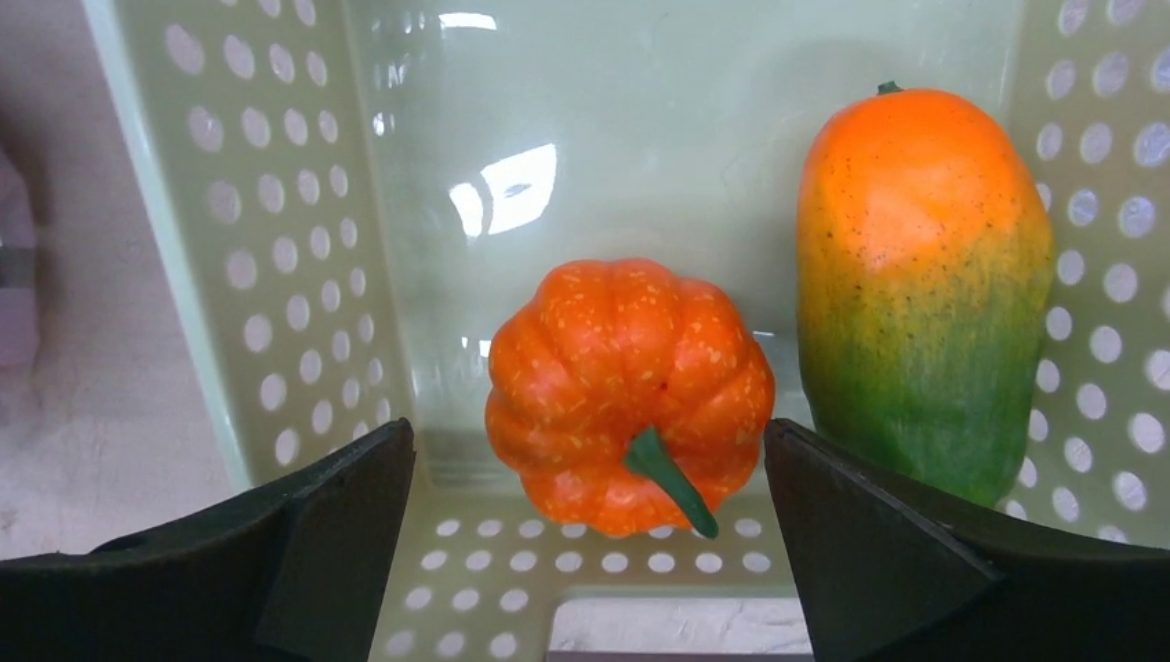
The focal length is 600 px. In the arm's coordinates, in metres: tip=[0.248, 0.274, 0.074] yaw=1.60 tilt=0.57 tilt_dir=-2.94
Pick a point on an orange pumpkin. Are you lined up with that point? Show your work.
Orange pumpkin: pixel (627, 393)
Where the gripper would land: (590, 437)
Error right in the image ≈ 0.008 m
Error up in the image ≈ 0.012 m
Image right, in the arm's axes = (cos(yaw), sin(yaw)) = (cos(1.60), sin(1.60)) = (-0.029, 1.000)
Image up, in the arm's axes = (-sin(yaw), cos(yaw)) = (-1.000, -0.029)
Move = error right · image right + error up · image up = 0.008 · (-0.029, 1.000) + 0.012 · (-1.000, -0.029) = (-0.012, 0.008) m
Target = tip + move = (0.248, 0.274) + (-0.012, 0.008) = (0.236, 0.282) m
Length of the move = √((-0.012)² + 0.008²) = 0.014 m
Lined up (within 0.02 m)? 0.014 < 0.02, so yes
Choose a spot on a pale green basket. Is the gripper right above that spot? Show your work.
Pale green basket: pixel (236, 248)
Where the gripper would land: (590, 437)
Error right in the image ≈ -0.077 m
Error up in the image ≈ 0.048 m
Image right, in the arm's axes = (cos(yaw), sin(yaw)) = (cos(1.60), sin(1.60)) = (-0.029, 1.000)
Image up, in the arm's axes = (-sin(yaw), cos(yaw)) = (-1.000, -0.029)
Move = error right · image right + error up · image up = -0.077 · (-0.029, 1.000) + 0.048 · (-1.000, -0.029) = (-0.046, -0.078) m
Target = tip + move = (0.248, 0.274) + (-0.046, -0.078) = (0.202, 0.196) m
Length of the move = √((-0.046)² + (-0.078)²) = 0.091 m
Lined up (within 0.02 m)? 0.091 ≥ 0.02, so no
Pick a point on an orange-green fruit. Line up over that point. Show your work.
Orange-green fruit: pixel (926, 290)
Where the gripper would land: (590, 437)
Error right in the image ≈ 0.076 m
Error up in the image ≈ 0.040 m
Image right, in the arm's axes = (cos(yaw), sin(yaw)) = (cos(1.60), sin(1.60)) = (-0.029, 1.000)
Image up, in the arm's axes = (-sin(yaw), cos(yaw)) = (-1.000, -0.029)
Move = error right · image right + error up · image up = 0.076 · (-0.029, 1.000) + 0.040 · (-1.000, -0.029) = (-0.042, 0.075) m
Target = tip + move = (0.248, 0.274) + (-0.042, 0.075) = (0.206, 0.349) m
Length of the move = √((-0.042)² + 0.075²) = 0.086 m
Already lined up (within 0.02 m)? 0.086 ≥ 0.02, so no
